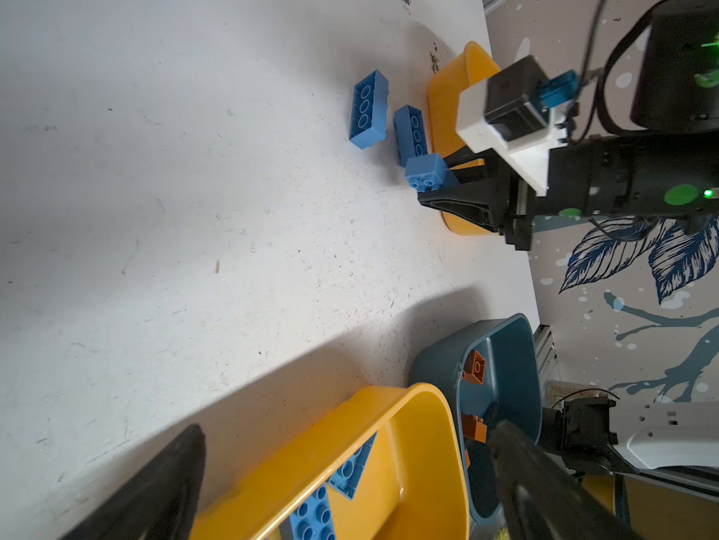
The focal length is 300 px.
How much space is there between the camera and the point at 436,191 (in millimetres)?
287

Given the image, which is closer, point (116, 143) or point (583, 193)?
point (116, 143)

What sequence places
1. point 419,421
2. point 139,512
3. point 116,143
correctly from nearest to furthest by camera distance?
point 139,512, point 116,143, point 419,421

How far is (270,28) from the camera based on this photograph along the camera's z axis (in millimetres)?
247

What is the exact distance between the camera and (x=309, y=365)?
24.7 centimetres

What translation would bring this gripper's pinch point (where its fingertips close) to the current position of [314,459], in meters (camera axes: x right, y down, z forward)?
(-0.024, 0.061, 0.096)

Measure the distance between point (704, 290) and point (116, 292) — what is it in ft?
2.795

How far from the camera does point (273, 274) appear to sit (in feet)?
0.759

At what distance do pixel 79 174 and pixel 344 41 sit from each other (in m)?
0.272

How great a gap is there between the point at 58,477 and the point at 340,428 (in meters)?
0.152

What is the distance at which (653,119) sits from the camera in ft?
0.638

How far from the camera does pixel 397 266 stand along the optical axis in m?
0.343

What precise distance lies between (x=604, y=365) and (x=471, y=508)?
59.9 centimetres

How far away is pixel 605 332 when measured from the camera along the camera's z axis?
0.686 metres

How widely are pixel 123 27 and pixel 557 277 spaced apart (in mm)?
827

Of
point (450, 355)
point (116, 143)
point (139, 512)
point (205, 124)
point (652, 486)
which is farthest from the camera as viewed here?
point (652, 486)

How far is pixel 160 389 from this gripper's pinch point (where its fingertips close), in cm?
13.6

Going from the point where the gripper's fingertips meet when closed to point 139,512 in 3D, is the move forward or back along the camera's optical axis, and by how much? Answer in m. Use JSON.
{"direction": "back", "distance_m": 0.030}

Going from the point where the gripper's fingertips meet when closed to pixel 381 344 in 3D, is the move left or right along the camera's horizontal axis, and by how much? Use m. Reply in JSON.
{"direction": "right", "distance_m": 0.026}

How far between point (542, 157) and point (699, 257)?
58.4 centimetres

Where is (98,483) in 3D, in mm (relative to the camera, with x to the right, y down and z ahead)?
(-132, 101, 150)

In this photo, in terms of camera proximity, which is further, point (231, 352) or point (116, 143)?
point (231, 352)

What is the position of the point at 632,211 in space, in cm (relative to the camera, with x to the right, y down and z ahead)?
(20.0, -4.0, 23.0)

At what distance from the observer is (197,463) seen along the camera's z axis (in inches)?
3.52

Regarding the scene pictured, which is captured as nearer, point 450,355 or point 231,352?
point 231,352

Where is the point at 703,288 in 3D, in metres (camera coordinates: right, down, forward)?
(0.615, 0.030, 0.566)

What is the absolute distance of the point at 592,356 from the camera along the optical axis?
71.4cm
